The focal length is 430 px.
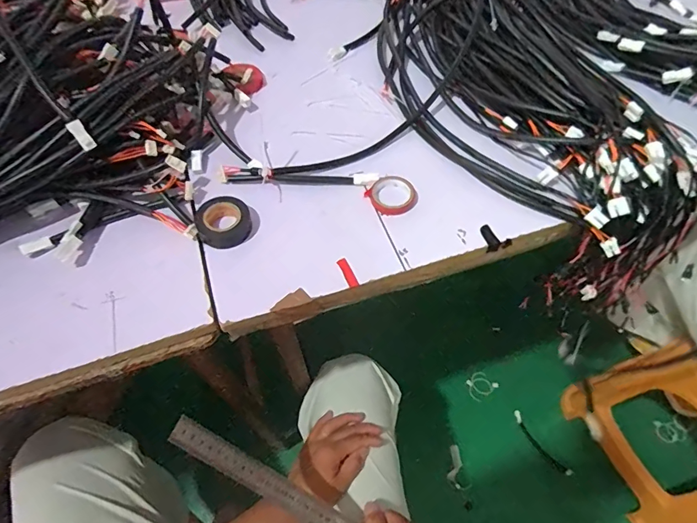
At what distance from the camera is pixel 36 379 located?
1.202 feet

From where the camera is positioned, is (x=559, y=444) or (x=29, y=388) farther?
(x=559, y=444)

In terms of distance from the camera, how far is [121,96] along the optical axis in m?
0.429

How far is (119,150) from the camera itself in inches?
17.13

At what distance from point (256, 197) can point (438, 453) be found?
84.5 centimetres

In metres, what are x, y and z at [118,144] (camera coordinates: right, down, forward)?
(-0.230, -0.117, 0.434)

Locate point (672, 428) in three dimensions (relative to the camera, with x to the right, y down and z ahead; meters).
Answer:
(0.772, 0.399, 1.032)

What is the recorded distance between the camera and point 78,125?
1.315ft

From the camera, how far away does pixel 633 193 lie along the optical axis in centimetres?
45.8

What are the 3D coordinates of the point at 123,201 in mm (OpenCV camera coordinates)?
(-235, -62, 452)

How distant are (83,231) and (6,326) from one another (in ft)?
0.353

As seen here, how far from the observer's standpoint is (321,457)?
1.711 ft

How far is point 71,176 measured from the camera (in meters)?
0.427

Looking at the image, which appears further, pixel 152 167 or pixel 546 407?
pixel 546 407

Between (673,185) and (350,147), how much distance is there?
1.142ft

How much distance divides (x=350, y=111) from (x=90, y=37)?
287mm

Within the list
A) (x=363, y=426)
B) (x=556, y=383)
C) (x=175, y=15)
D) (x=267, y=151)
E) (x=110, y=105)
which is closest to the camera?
(x=110, y=105)

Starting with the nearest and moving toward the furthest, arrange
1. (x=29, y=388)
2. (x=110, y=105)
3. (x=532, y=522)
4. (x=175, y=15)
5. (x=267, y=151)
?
(x=29, y=388) → (x=110, y=105) → (x=267, y=151) → (x=175, y=15) → (x=532, y=522)

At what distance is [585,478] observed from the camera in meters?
0.971

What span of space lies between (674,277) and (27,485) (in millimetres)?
1009

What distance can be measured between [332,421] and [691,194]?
0.492m

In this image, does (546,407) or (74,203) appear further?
(546,407)

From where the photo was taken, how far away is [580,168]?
46.5 centimetres
